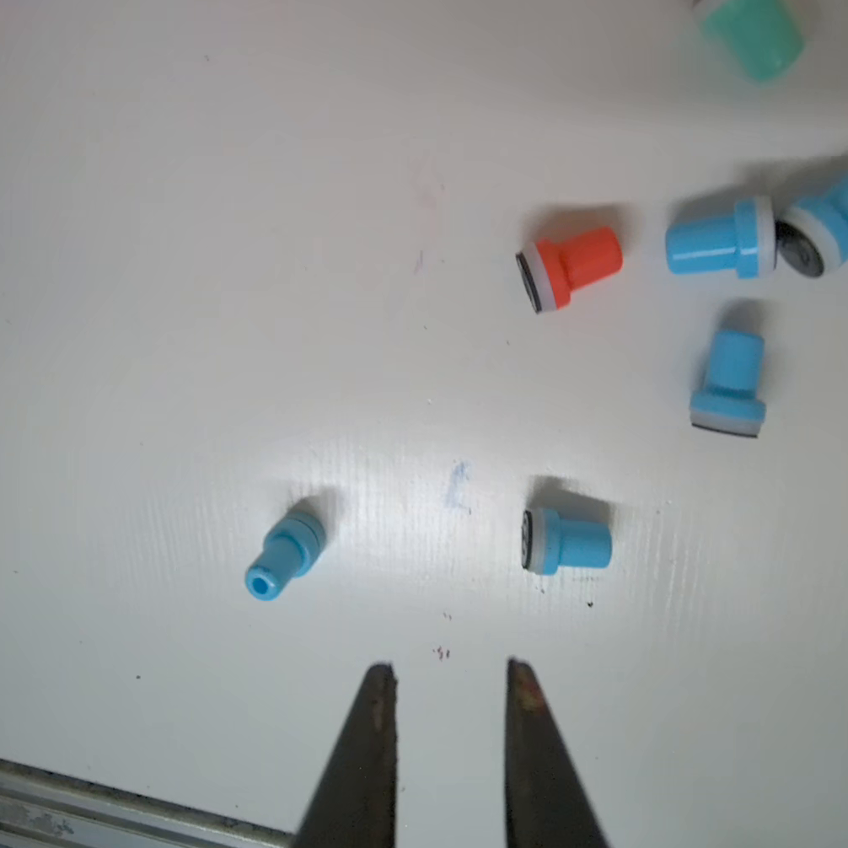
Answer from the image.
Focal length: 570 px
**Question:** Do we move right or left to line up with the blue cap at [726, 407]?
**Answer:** right

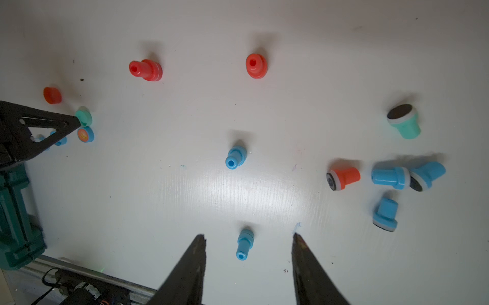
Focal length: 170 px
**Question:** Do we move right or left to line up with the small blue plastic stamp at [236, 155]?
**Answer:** left

